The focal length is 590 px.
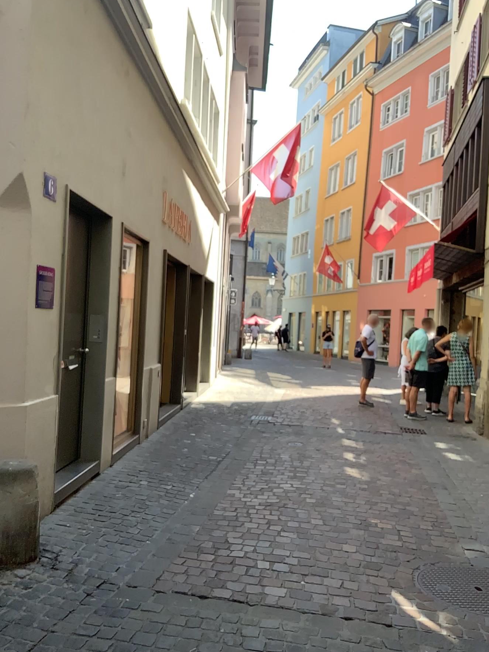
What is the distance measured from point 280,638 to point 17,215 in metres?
2.82

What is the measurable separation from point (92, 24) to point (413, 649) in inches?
185

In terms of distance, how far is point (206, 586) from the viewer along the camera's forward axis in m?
3.21

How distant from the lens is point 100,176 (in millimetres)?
4903

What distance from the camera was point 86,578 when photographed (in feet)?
10.6

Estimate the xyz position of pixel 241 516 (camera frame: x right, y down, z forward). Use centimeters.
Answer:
(-2, 142, 439)

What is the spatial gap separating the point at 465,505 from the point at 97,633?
3441mm

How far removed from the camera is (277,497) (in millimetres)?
4936

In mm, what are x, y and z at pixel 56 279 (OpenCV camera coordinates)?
(-1309, -327, 4116)

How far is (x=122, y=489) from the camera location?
489 centimetres

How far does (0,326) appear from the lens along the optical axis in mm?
3640

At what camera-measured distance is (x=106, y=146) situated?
498 cm

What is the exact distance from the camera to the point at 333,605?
121 inches

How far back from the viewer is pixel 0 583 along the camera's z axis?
308 centimetres

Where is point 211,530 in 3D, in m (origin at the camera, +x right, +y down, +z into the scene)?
(-0.23, 1.41, 4.06)

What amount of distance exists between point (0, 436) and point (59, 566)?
0.87 m

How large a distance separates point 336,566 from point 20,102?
11.2ft

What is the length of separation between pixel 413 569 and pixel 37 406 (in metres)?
2.61
